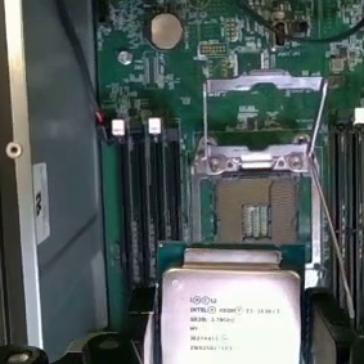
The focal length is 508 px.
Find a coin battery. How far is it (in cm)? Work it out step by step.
Location: (165, 31)
Edges: (151, 44), (178, 17)
Span in the image = sqrt((178 - 151)^2 + (44 - 17)^2) = 38 px
Physical span: about 2.2 cm
Distance from the camera = focal length * physical span / span in the image = 508 * 2.2 / 38 = 29.4 cm
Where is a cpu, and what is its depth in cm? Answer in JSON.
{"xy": [232, 335], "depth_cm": 13.8}
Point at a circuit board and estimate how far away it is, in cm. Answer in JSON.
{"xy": [153, 93], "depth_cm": 29.9}
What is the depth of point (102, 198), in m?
0.308
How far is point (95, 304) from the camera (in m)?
0.289
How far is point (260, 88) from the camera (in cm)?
29.8
